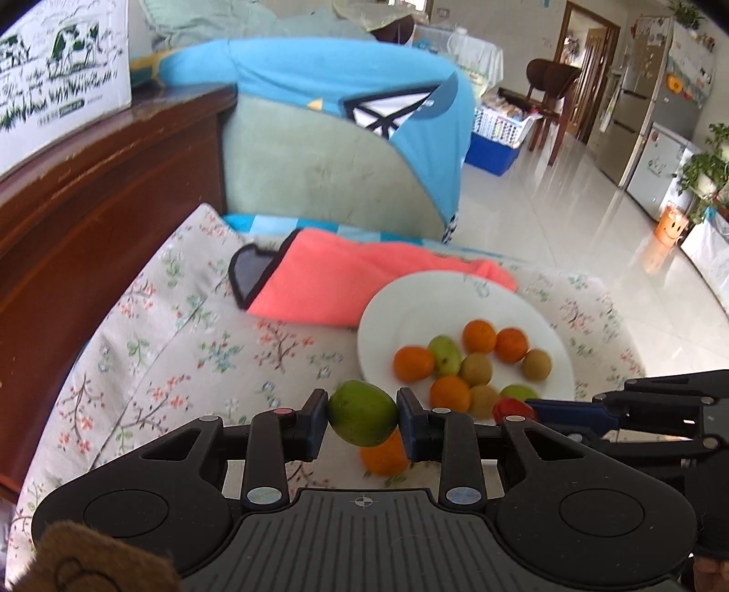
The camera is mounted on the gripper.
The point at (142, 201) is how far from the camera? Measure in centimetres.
26.2 cm
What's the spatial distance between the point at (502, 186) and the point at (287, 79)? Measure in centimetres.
148.9 cm
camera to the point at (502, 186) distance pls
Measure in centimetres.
153.3 cm
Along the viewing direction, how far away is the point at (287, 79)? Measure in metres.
0.325 m
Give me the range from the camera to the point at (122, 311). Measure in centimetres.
24.1 cm
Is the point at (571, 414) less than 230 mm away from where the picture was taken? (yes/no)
Yes
